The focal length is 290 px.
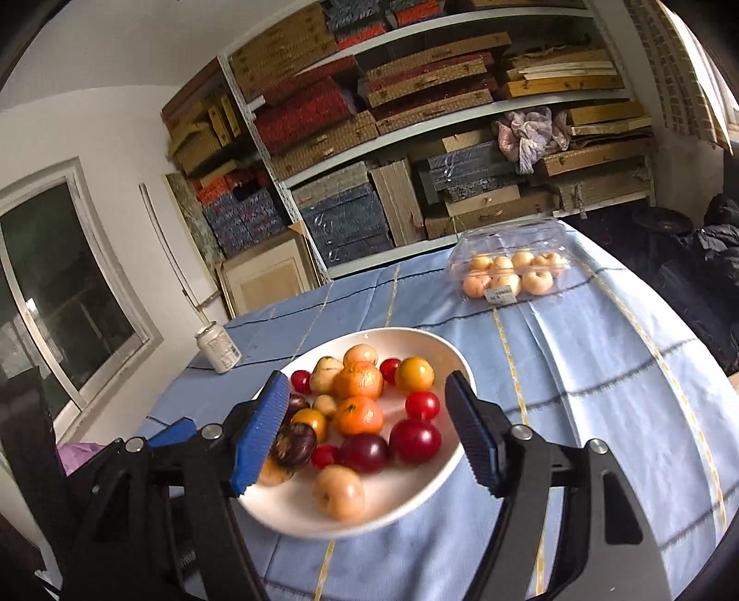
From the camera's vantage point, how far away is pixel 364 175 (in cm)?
122.6

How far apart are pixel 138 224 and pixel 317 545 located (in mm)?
1660

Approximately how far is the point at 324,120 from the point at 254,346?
0.980 meters

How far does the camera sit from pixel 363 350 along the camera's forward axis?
32.0 centimetres

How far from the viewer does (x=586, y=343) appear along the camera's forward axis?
0.743 feet

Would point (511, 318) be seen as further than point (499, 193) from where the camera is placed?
No

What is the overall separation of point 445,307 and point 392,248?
101.0 centimetres

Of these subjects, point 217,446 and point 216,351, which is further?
point 216,351

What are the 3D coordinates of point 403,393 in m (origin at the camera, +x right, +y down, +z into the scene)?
(0.040, 0.091, 0.280)

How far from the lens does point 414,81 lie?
0.899 meters

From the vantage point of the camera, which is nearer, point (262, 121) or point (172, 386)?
point (172, 386)

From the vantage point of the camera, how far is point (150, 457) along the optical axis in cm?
6.1

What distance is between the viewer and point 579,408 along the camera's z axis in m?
0.177

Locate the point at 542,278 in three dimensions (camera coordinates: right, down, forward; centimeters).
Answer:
(23.0, -3.4, 31.6)

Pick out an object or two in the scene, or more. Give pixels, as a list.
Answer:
- dark window (60,287)

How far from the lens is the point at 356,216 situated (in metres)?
1.323

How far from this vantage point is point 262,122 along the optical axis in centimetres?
105.2

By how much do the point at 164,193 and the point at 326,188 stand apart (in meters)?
0.999
